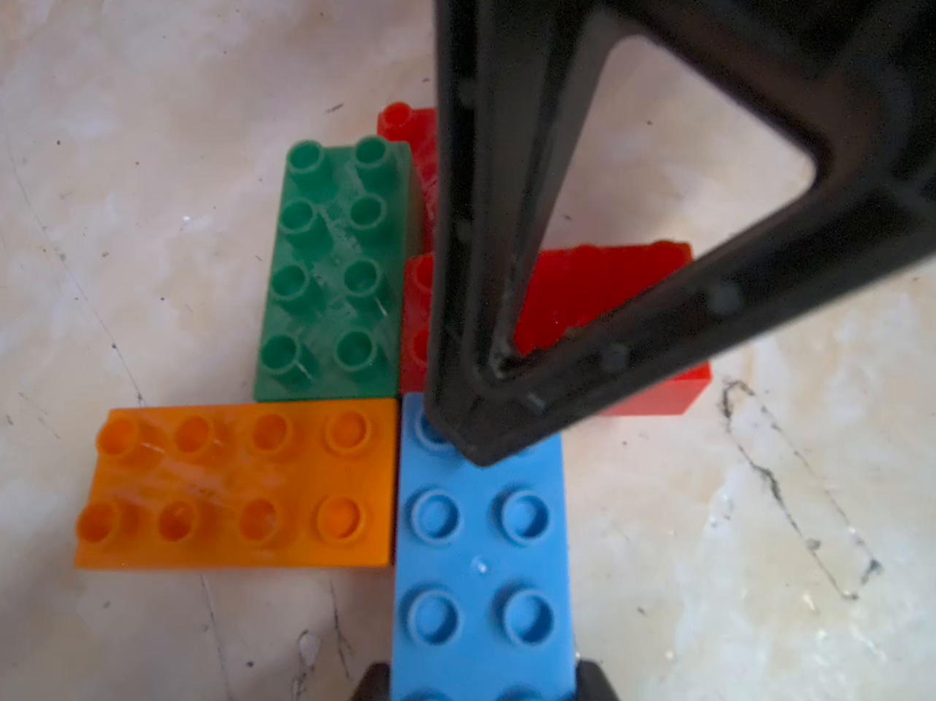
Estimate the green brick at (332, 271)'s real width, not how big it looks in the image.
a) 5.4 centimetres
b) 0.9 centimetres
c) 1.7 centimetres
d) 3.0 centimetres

d

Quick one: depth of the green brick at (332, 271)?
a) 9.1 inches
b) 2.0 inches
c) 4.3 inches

c

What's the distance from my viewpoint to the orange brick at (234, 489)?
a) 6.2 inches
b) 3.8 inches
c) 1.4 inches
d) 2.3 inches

b

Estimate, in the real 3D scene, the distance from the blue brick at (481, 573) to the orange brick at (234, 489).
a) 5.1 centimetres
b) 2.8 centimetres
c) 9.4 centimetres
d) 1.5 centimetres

a

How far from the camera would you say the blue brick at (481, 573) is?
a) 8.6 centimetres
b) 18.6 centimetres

a

